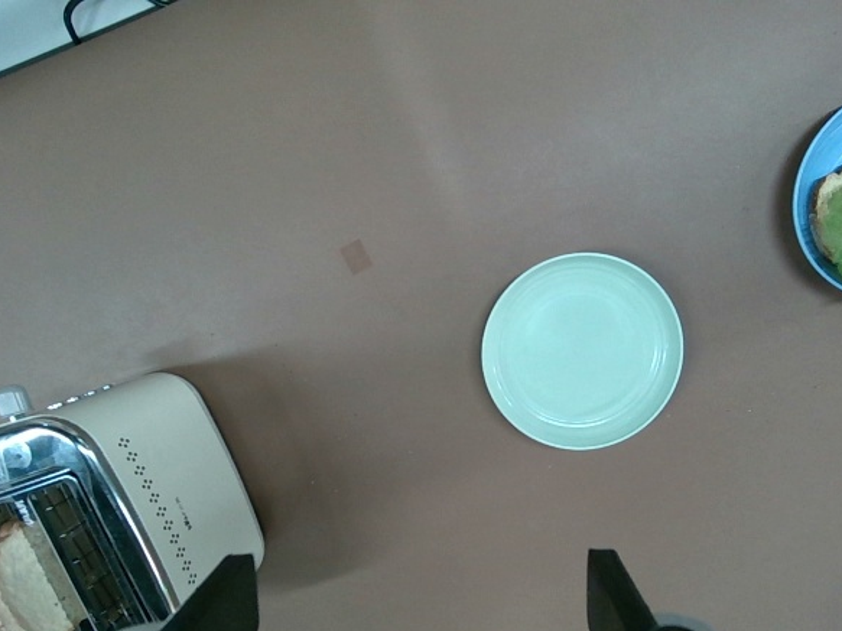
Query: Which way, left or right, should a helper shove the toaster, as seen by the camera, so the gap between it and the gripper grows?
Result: left
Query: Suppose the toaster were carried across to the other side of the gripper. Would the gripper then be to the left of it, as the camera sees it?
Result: yes
